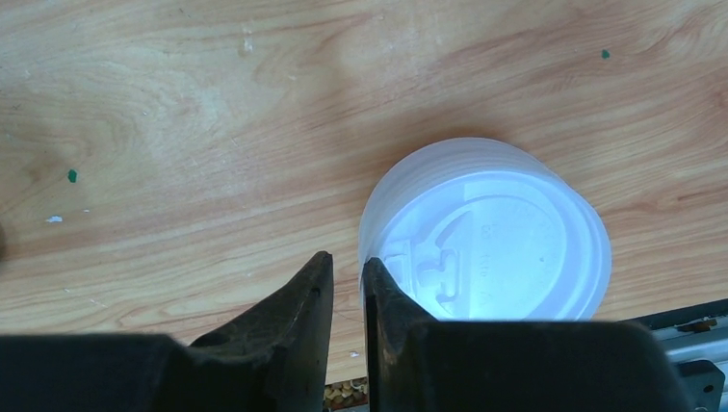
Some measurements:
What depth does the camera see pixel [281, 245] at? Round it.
Pixel [281, 245] sits about 20 centimeters away.
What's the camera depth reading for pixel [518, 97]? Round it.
Somewhere near 18 centimeters.
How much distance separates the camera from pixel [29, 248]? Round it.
The depth is 19 centimeters.
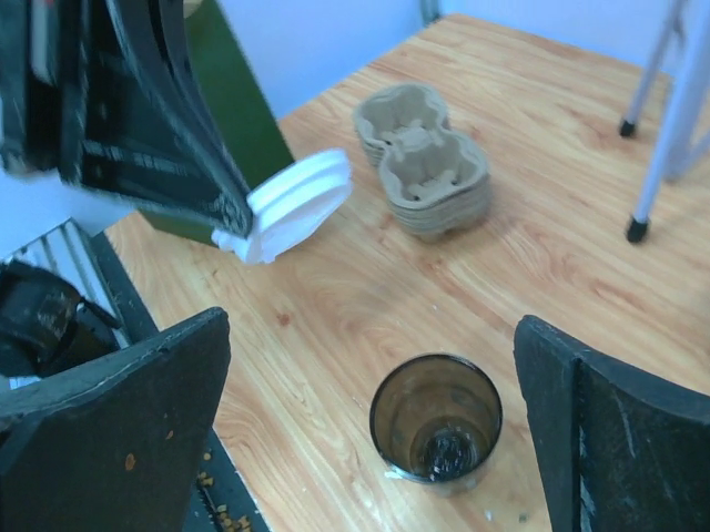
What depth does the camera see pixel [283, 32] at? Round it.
Pixel [283, 32] sits about 77 centimeters away.
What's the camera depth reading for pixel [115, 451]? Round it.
Somewhere near 9 centimeters.
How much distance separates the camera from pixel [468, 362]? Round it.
The depth is 33 centimeters.
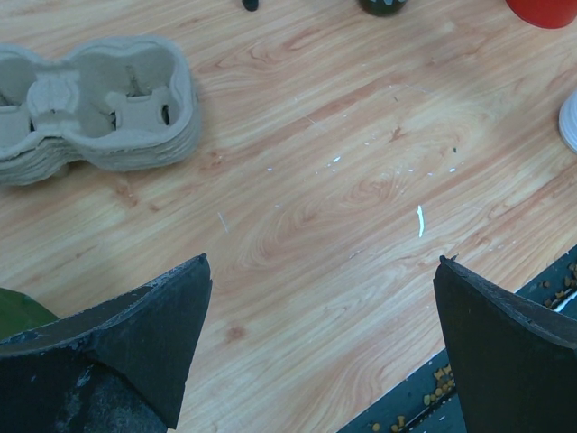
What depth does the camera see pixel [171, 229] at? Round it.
Pixel [171, 229] sits about 38 centimeters away.
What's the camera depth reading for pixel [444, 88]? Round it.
Somewhere near 44 centimeters.
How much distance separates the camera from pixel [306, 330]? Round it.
The depth is 35 centimeters.
